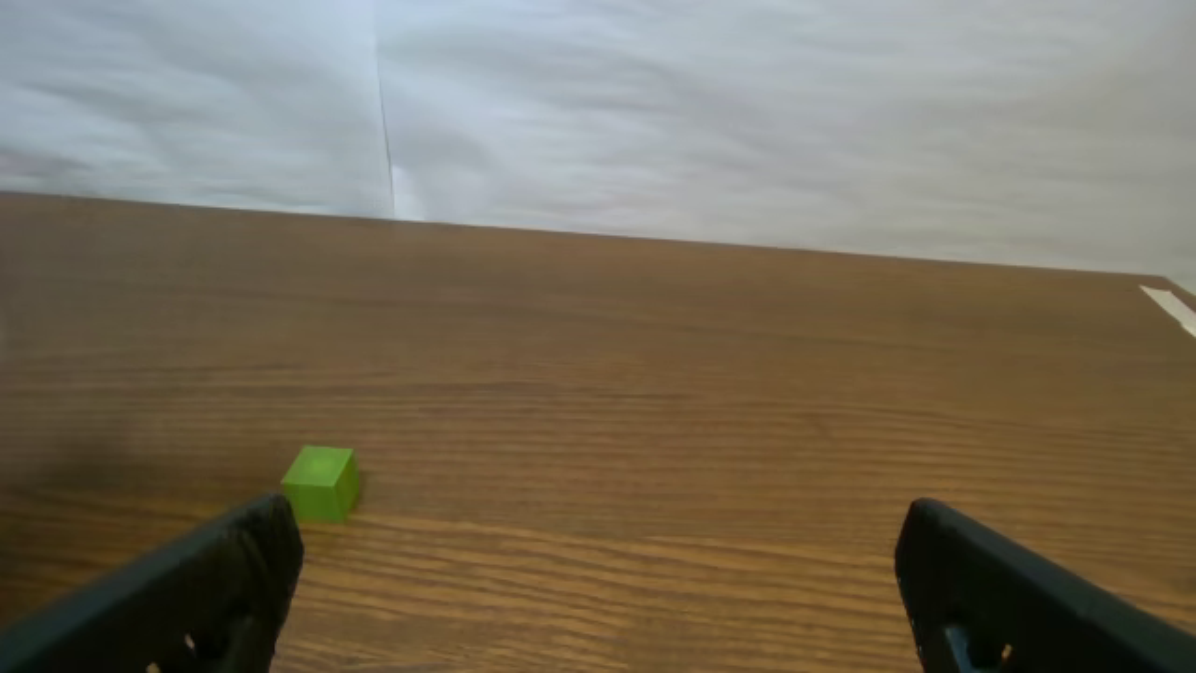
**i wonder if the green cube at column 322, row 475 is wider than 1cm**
Yep.

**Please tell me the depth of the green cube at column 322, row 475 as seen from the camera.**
305mm.

